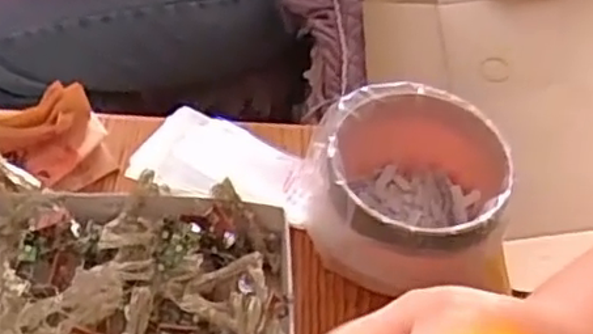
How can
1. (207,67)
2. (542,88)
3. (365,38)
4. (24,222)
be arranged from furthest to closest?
(207,67), (365,38), (542,88), (24,222)

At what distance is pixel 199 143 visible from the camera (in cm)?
58.3

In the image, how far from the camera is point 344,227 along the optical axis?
1.548 ft

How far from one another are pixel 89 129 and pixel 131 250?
0.371 ft

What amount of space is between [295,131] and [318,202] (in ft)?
0.445

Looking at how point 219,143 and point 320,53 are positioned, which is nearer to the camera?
point 219,143

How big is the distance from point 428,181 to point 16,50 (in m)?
0.516

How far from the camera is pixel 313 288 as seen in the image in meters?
0.515

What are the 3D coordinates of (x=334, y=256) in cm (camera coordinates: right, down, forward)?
(2.4, 5.5, 48.3)

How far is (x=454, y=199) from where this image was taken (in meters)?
0.541

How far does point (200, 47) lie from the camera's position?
0.965 metres

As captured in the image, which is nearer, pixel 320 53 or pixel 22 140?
pixel 22 140

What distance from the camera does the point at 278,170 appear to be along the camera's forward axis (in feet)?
1.878

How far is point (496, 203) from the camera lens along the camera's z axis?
0.467 meters

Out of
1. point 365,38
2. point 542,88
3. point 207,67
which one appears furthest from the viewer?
point 207,67

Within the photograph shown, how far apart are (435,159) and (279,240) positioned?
0.131 metres

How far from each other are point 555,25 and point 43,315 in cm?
58.9

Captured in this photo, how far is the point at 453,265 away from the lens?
0.477 meters

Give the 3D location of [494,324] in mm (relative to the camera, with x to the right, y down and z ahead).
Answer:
(60, 48, 237)

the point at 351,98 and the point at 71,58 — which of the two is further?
the point at 71,58

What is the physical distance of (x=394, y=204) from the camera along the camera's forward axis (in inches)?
21.28

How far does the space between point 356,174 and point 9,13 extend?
1.538 feet

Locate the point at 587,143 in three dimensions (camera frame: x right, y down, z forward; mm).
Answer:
(267, -22, 708)
